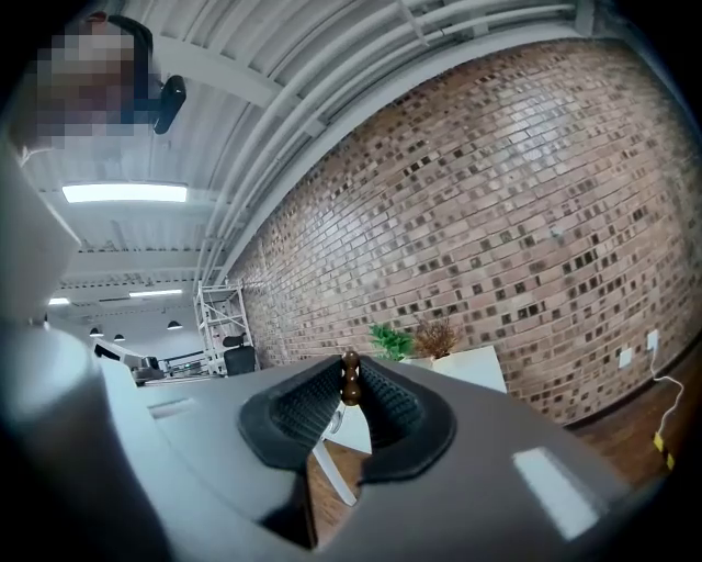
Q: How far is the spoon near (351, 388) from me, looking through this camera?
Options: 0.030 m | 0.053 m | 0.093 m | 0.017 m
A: 0.093 m
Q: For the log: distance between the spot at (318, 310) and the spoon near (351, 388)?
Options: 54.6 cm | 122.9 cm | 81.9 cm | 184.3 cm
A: 122.9 cm
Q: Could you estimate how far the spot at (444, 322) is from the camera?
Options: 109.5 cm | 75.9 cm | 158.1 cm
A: 75.9 cm
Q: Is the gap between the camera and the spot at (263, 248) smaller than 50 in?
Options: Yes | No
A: No
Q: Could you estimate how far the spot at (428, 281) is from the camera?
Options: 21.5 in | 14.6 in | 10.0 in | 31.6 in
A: 31.6 in
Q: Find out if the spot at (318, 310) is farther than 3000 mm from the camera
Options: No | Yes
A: No
